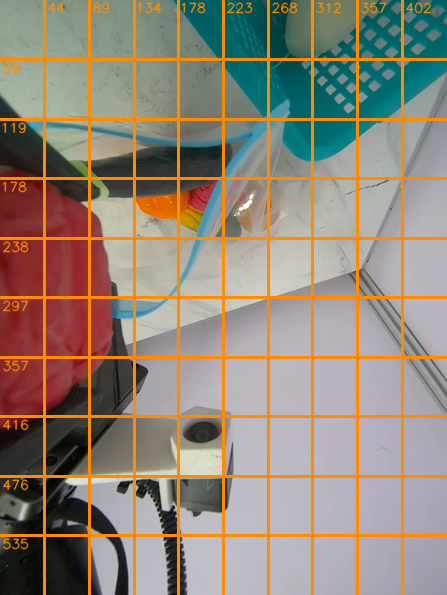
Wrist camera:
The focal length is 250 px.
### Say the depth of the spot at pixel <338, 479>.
51.9 centimeters.

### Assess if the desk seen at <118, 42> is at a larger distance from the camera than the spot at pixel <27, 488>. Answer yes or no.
Yes.

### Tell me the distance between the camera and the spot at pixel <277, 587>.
46.7 centimeters.

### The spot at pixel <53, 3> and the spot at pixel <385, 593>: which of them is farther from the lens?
The spot at pixel <385, 593>.

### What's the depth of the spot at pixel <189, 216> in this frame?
32.5 centimeters.

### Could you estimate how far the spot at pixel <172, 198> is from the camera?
28.7 centimeters.

